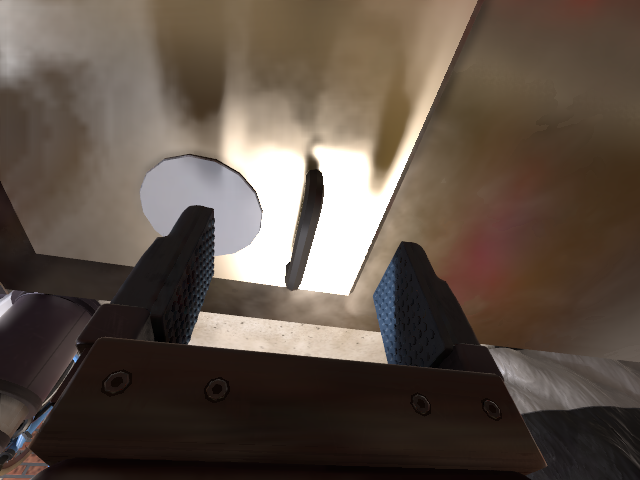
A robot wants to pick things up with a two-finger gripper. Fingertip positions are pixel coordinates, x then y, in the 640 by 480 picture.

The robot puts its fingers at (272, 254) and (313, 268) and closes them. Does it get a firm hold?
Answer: Yes

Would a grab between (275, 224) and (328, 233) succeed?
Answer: Yes

